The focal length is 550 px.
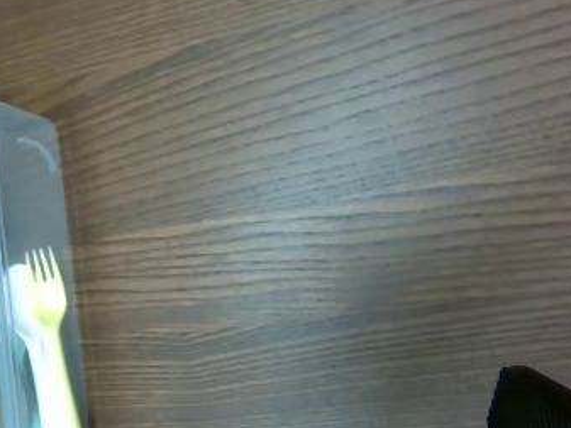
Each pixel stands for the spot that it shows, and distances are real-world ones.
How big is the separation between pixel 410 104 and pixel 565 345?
164 millimetres

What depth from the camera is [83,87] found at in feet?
1.246

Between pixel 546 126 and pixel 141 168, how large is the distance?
0.253 metres

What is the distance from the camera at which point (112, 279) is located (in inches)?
14.88

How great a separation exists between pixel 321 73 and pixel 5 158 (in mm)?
202

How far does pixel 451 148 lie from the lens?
341 mm

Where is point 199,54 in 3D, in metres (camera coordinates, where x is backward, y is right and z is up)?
(-0.366, -0.059, 0.108)

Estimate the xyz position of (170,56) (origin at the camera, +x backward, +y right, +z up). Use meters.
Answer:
(-0.369, -0.080, 0.109)

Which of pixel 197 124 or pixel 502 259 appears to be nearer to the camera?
pixel 502 259

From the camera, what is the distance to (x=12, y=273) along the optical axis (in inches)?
11.81

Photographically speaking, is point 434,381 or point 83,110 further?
point 83,110

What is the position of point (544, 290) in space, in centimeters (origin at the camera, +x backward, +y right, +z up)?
(-33.4, 14.7, -4.3)

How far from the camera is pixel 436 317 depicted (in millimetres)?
344

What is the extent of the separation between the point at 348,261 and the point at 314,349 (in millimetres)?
60

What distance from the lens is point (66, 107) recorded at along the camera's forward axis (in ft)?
1.253

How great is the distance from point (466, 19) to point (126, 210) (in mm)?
250

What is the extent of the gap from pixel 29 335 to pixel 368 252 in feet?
0.756

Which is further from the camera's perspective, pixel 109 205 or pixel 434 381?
pixel 109 205

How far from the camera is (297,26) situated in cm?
35.5

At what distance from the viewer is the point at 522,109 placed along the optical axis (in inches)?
13.18

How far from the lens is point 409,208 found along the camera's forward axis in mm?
345

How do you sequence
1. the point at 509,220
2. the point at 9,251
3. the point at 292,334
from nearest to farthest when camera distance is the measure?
the point at 9,251, the point at 509,220, the point at 292,334

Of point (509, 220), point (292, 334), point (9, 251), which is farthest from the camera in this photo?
point (292, 334)
